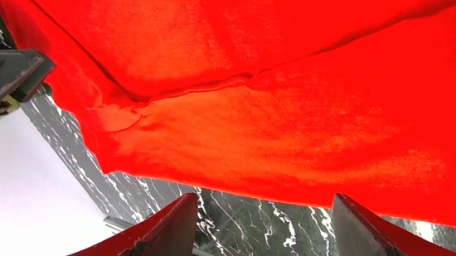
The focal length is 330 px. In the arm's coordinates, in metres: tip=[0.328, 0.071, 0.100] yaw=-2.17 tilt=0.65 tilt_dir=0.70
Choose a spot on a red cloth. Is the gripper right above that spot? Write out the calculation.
Red cloth: pixel (294, 78)
Where the gripper would land: (346, 113)
Offset right in the picture: about -0.038 m
Offset up in the picture: about 0.013 m
Picture right, in the arm's axes = (cos(yaw), sin(yaw)) = (cos(-2.17), sin(-2.17)) = (-0.564, -0.826)
Picture up, in the arm's axes = (-sin(yaw), cos(yaw)) = (0.826, -0.564)
Move = offset right * picture right + offset up * picture up = -0.038 * (-0.564, -0.826) + 0.013 * (0.826, -0.564) = (0.032, 0.024) m
New position = tip + move = (0.328, 0.071) + (0.032, 0.024) = (0.360, 0.095) m
Distance to move = sqrt(0.032^2 + 0.024^2) = 0.040 m
Lined up (within 0.02 m)? 0.040 >= 0.02, so no
